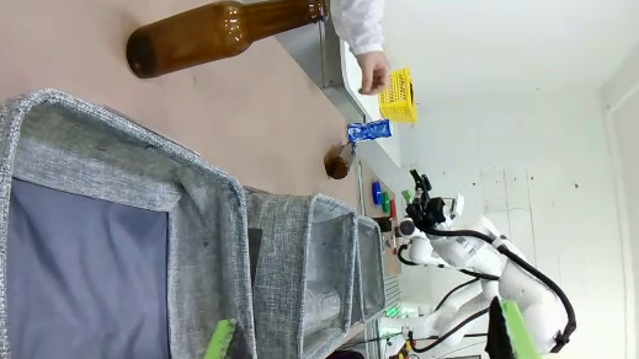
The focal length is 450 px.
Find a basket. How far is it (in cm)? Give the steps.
Location: (398, 106)
Edge pixels: (392, 72), (400, 122)
Size in pixels = sqrt((400 - 392)^2 + (122 - 72)^2) = 51 px
Actual size: about 28.9 cm
Distance from the camera = focal length * actual size / size in pixels = 450 * 28.9 / 51 = 255.0 cm
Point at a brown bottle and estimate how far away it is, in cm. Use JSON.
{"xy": [203, 35], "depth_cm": 35.6}
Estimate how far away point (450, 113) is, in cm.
369.6
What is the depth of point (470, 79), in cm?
319.7
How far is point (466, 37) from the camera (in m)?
2.58
